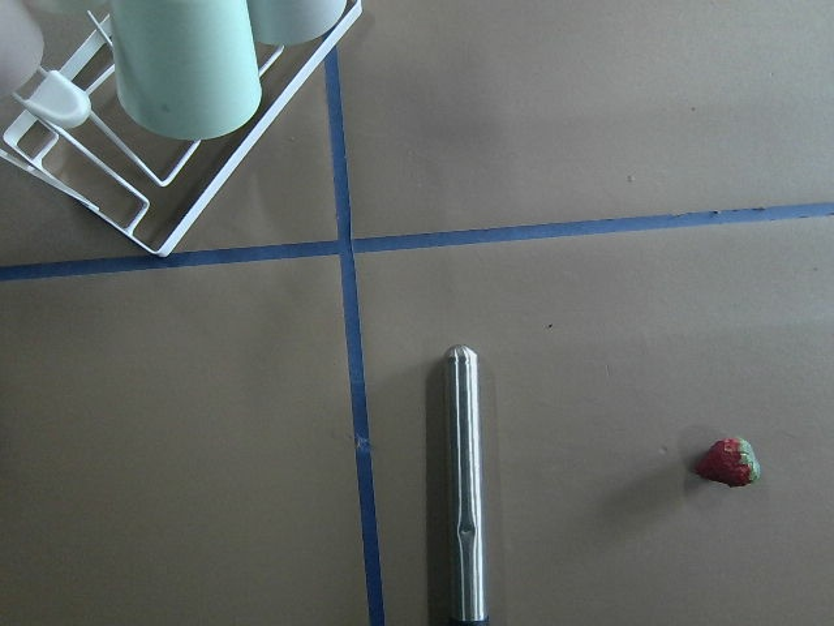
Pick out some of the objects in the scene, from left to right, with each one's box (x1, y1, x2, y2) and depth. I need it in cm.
white wire rack: [0, 0, 362, 257], 40.7 cm
light green cup: [111, 0, 262, 140], 29.0 cm
silver metal rod: [446, 346, 489, 623], 38.0 cm
red strawberry: [696, 438, 761, 486], 38.8 cm

